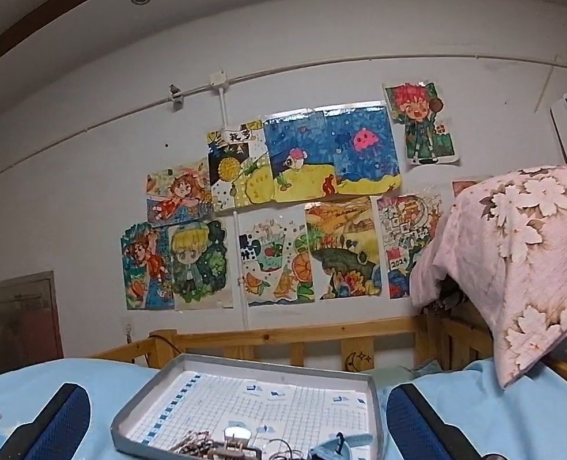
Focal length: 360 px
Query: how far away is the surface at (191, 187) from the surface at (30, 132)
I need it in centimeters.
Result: 121.0
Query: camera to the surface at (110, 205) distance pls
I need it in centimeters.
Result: 148.2
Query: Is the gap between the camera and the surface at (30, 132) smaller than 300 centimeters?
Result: Yes
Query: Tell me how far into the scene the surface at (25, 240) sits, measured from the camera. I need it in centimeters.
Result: 157.4
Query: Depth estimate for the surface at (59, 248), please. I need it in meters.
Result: 1.518
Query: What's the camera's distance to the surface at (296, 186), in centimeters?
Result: 134.0
